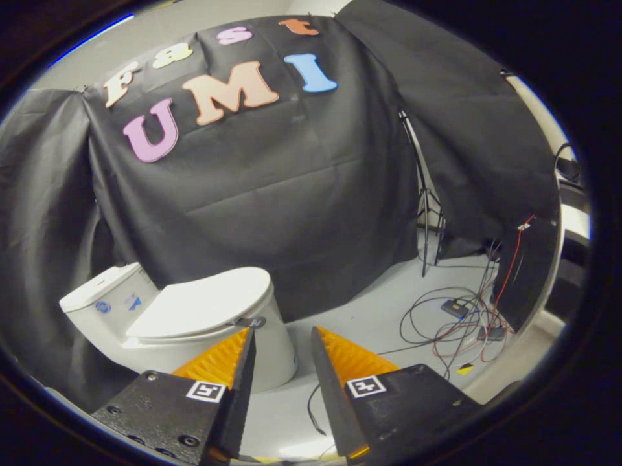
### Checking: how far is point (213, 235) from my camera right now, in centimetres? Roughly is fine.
71cm

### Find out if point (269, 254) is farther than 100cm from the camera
nope

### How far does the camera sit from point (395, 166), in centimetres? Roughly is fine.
86cm

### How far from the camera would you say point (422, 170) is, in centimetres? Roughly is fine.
86cm

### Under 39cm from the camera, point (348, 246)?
nope

